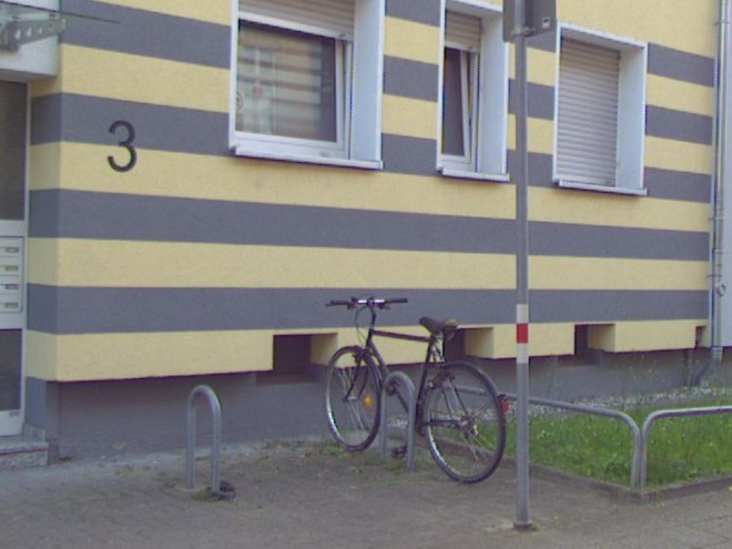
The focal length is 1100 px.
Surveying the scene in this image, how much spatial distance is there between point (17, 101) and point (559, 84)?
4783 millimetres

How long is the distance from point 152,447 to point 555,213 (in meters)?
4.04

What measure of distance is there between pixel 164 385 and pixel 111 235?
3.46 feet

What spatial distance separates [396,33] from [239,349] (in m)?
2.56

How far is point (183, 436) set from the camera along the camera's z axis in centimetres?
733

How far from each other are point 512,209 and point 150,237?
10.9 feet

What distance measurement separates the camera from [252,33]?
26.3 ft

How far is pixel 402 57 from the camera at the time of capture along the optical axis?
26.8 ft

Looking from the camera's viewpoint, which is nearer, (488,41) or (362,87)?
(362,87)

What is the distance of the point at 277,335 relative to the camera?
314 inches

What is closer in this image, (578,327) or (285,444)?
(285,444)

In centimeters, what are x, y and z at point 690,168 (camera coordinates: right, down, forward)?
(315, -99, 1058)

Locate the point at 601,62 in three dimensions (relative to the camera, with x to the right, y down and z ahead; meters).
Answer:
(2.19, -1.89, 10.12)

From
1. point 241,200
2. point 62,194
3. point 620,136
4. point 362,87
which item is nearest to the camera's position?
point 62,194

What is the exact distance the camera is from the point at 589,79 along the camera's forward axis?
10011 mm

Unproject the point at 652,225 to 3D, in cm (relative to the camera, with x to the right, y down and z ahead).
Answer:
(268, -44, 1022)

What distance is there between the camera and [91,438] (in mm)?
6904

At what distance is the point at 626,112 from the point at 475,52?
6.33 ft

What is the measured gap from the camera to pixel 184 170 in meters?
7.11

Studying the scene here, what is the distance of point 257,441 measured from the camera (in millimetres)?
7466

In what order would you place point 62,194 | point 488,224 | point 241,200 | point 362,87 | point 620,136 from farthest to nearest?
point 620,136 > point 488,224 > point 362,87 > point 241,200 > point 62,194

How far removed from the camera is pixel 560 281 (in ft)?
31.0

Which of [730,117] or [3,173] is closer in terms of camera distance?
[3,173]
